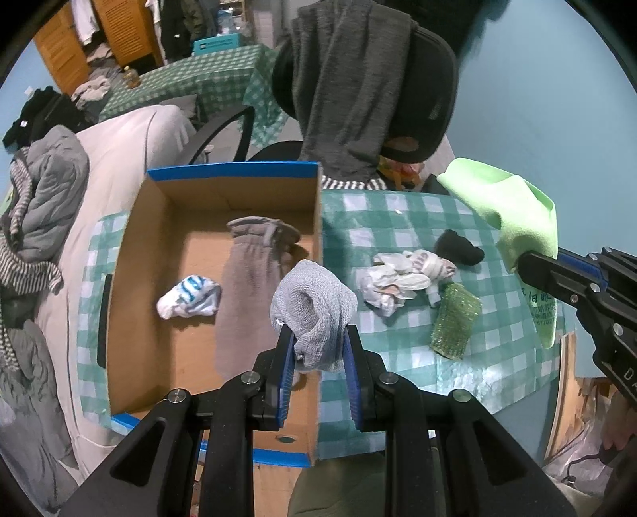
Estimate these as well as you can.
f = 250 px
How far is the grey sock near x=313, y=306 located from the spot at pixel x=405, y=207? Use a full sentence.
From the grey sock near x=313, y=306 to the spot at pixel x=405, y=207 it is 31.9 cm.
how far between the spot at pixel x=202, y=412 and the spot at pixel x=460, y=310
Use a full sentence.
The estimated distance from the spot at pixel x=460, y=310 to the spot at pixel x=202, y=412 is 35.2 cm.
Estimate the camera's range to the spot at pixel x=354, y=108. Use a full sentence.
Along the camera's viewing axis, the spot at pixel x=354, y=108 is 49.4 cm out.
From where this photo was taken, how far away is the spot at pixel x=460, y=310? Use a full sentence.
From the viewpoint of this photo, the spot at pixel x=460, y=310 is 31.2 cm away.
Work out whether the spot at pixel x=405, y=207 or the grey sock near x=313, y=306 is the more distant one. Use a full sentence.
Of the spot at pixel x=405, y=207 and the grey sock near x=313, y=306, the more remote from the camera is the spot at pixel x=405, y=207.
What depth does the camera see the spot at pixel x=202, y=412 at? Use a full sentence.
Seen from the camera, the spot at pixel x=202, y=412 lies at a depth of 6.5 cm.
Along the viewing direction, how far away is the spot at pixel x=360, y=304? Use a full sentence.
The spot at pixel x=360, y=304 sits 32.3 cm from the camera.
